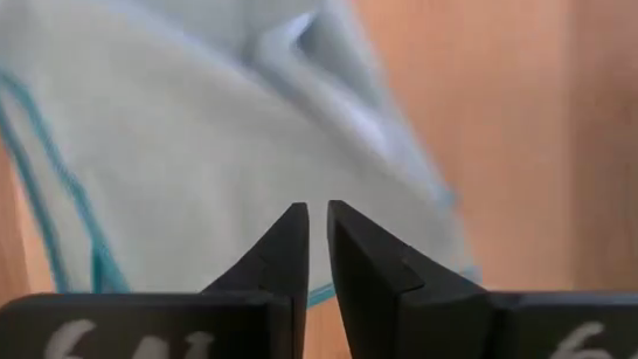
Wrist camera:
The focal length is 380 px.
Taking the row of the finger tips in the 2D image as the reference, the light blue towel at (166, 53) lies above it.
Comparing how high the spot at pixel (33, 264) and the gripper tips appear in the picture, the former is lower.
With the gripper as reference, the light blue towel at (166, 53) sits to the left.
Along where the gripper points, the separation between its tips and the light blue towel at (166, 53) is 3 inches.
